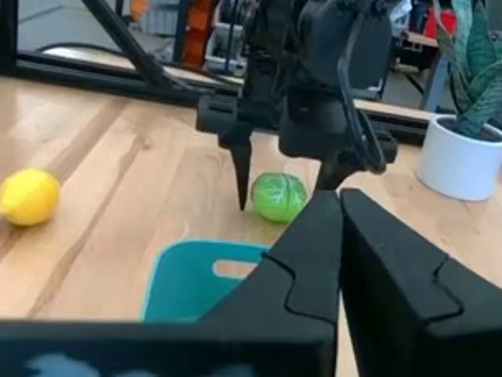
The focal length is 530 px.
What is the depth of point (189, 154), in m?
0.555
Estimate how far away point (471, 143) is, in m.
0.564
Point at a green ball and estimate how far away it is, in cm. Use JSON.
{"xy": [279, 194], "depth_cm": 45.3}
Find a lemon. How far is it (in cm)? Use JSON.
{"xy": [28, 192], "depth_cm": 37.8}
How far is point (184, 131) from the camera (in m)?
0.609
